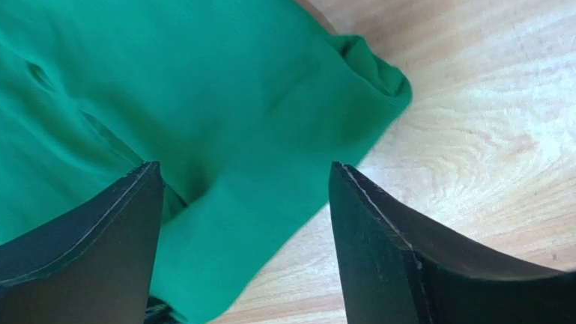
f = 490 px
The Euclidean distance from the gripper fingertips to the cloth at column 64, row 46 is 14.2 centimeters.
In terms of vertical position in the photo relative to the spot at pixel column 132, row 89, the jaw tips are further down.
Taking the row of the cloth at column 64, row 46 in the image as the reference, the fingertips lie below it.
